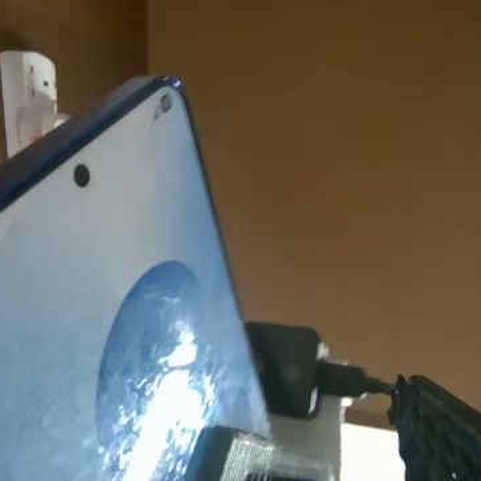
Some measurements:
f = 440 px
Determine the lateral and vertical displacement of the end effector required to align it with the phone in the end effector's frame.
Answer: 2.8 cm left, then 3.2 cm up.
